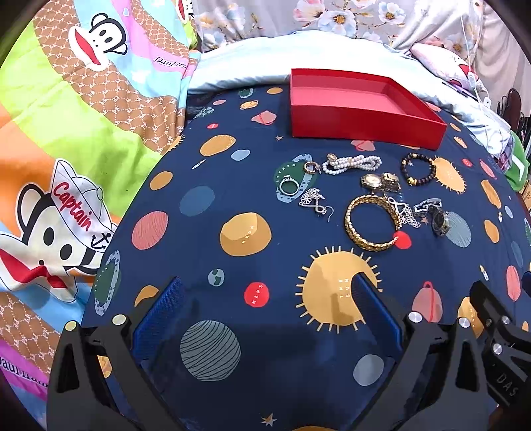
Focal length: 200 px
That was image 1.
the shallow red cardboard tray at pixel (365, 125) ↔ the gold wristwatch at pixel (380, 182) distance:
91mm
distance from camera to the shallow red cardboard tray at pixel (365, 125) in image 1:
228mm
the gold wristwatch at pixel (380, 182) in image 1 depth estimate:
193mm
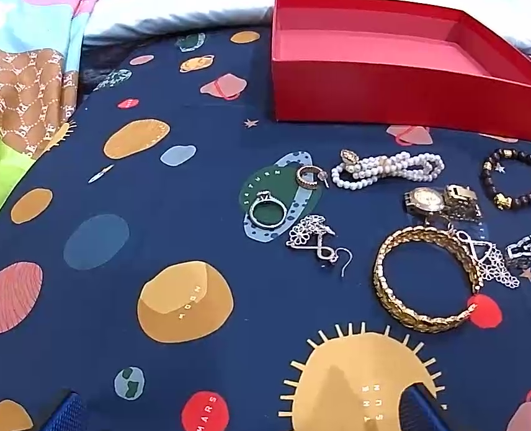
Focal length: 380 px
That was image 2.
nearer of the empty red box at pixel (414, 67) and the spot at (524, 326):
The spot at (524, 326)
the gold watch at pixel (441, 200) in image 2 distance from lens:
205mm
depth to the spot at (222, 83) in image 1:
405mm
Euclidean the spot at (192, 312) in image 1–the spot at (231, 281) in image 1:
41mm
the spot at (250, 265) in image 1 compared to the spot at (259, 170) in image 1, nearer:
The spot at (250, 265) in image 1
